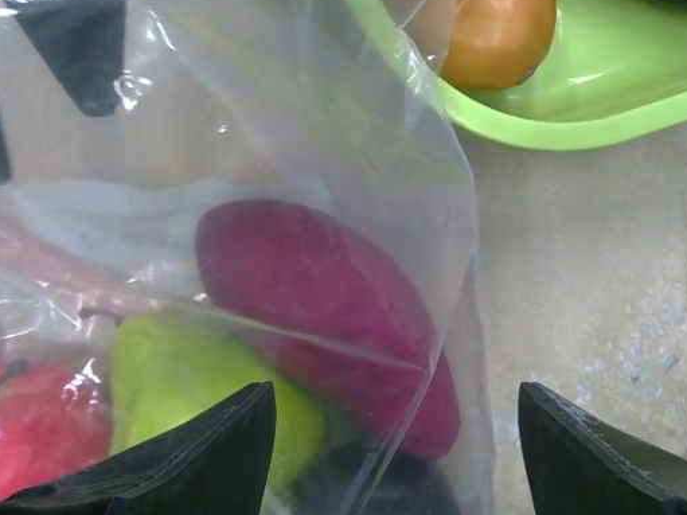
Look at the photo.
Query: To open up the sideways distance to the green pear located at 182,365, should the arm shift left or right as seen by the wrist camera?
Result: Right.
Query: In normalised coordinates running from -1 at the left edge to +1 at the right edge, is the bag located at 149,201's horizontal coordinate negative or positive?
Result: Negative.
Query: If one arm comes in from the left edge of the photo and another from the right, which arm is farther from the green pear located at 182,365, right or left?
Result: Right.
